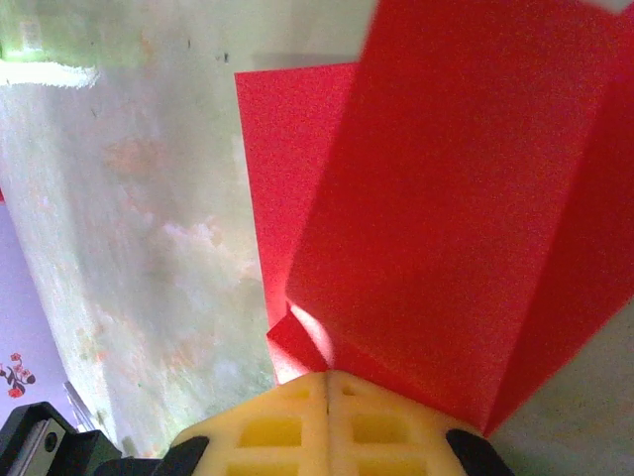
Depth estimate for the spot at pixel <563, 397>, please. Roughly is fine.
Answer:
Close to 6 cm.
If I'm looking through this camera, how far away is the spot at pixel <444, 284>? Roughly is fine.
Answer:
It's roughly 6 cm from the lens.
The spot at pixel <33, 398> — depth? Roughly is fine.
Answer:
Roughly 61 cm from the viewpoint.
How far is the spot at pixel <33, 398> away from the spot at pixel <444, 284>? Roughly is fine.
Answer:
Approximately 76 cm.
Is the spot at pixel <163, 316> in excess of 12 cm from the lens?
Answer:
yes
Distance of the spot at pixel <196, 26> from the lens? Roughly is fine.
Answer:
Around 9 cm.
